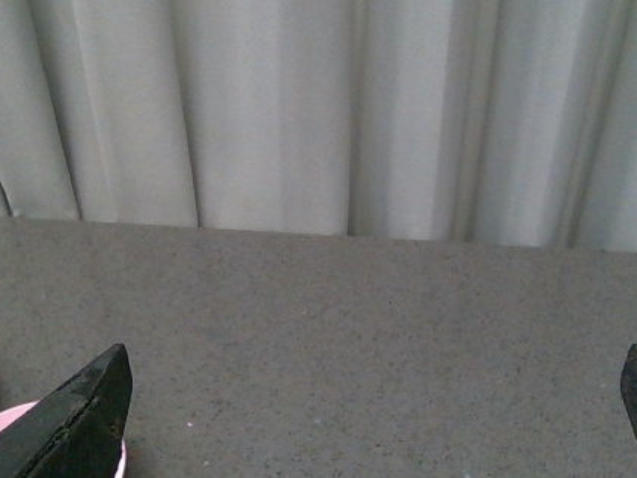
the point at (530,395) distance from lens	18.9 in
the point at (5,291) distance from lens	23.4 in
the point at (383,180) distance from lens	26.4 in
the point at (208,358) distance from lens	20.3 in
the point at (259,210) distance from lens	27.1 in
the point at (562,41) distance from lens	22.6 in
